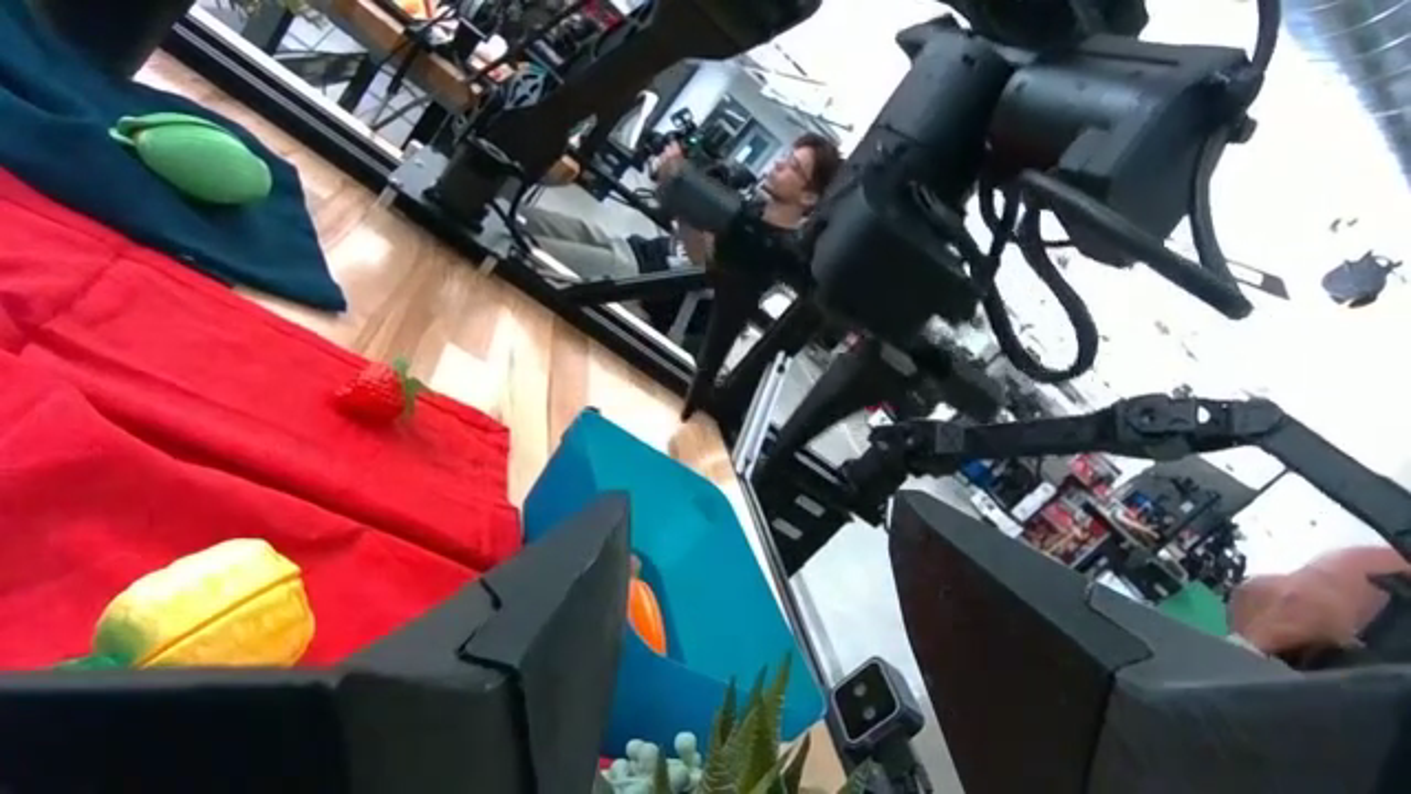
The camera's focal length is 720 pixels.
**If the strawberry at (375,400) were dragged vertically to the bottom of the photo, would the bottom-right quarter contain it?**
no

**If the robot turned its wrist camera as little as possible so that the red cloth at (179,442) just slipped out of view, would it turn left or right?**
right

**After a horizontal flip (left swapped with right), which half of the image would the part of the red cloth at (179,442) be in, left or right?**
right

